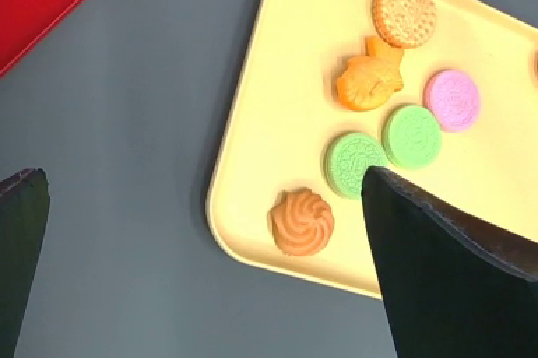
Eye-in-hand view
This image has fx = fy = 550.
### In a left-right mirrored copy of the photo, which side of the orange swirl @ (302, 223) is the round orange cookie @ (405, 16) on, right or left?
left

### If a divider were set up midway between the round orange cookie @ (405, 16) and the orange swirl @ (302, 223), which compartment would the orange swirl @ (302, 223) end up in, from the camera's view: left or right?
left

